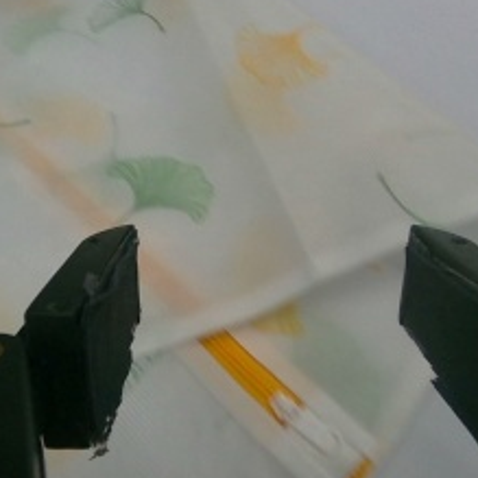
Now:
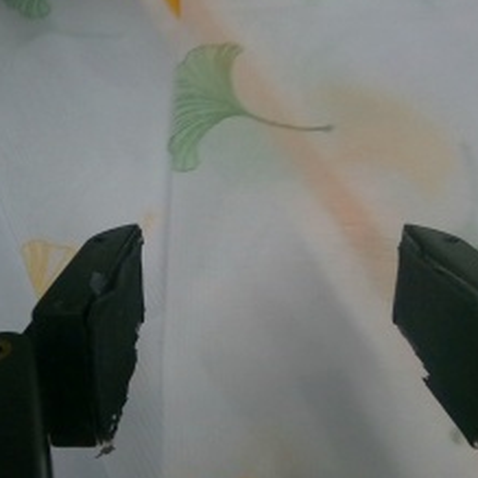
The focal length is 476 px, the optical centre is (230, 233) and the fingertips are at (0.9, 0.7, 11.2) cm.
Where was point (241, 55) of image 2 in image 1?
out of view
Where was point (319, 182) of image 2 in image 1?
[21, 152]
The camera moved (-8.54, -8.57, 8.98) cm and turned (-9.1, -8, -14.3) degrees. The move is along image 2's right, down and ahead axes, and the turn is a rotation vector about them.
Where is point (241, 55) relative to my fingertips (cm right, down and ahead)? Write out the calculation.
In image 1: out of view, so can't triangulate
Depth by eye ≈ 18.1 cm
Right of the camera = (x − centre x) × depth / focal length = (241 − 230) × 18.1 / 476 = 0.4 cm
Down from the camera = (y − centre y) × depth / focal length = (55 − 233) × 18.1 / 476 = -6.8 cm
Offset = (right, down, depth) − fingertips = (0.4, -6.8, 18.1) − (0.9, 0.7, 11.2) = (-0.5, -7.5, 6.9) cm
Would the fingertips close on that exact spot? no
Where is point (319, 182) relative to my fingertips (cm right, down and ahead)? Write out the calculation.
In image 1: (21, 152)
Lens distortion: small
Corrected for the turn = (21, 152) rotated by (9.1, 8, 14.3) degrees = (123, 36)
Parallax in x = 123 − 319 = -196 px
Pixels from centre = 123 − 230 = -107 px
Depth = (focal length × move right − pixels from centre × move ahead) / parallax = (476 × (-8.54) − (-107) × 8.98) / (-196) = (-4065.04 − (-960.86)) / (-196) = -3104.18 / (-196) = 15.8 cm
Right of the camera = (x − centre x) × depth / focal length = (319 − 230) × 15.8 / 476 = 3.0 cm
Down from the camera = (y − centre y) × depth / focal length = (182 − 233) × 15.8 / 476 = -1.7 cm
Offset = (right, down, depth) − fingertips = (3.0, -1.7, 15.8) − (0.9, 0.7, 11.2) = (2.1, -2.4, 4.6) cm
Would the fingertips close on that exact spot? no
